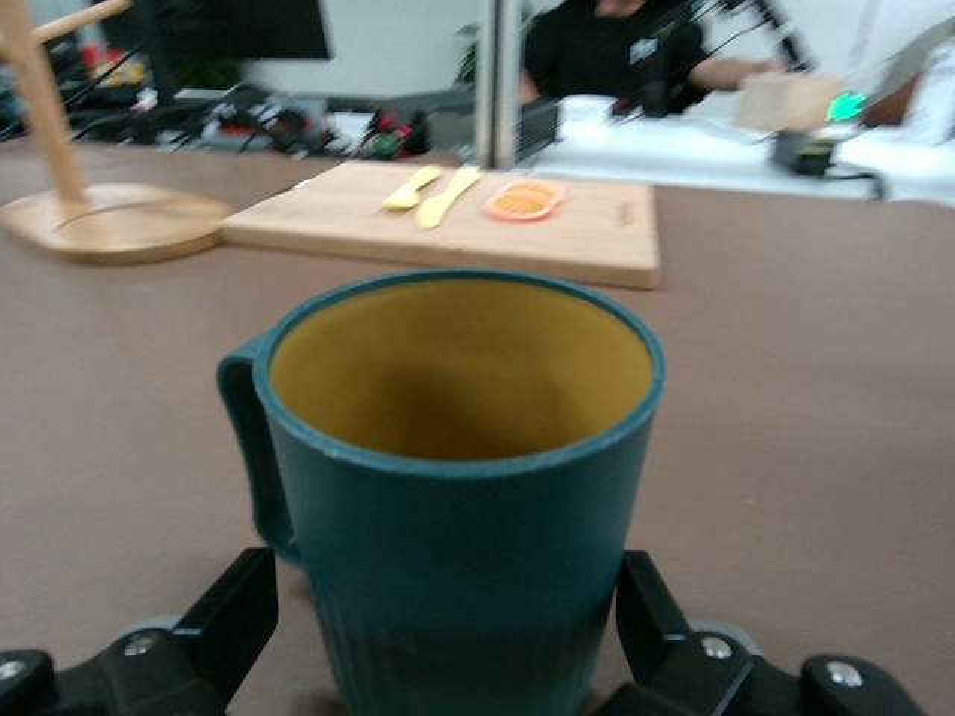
left or right of the jaws: the loop handle at (245, 446) left
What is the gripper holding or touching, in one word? Mug
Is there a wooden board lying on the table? Yes, a light wooden board is lying on the table.
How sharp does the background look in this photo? The background looks soft and blurry.
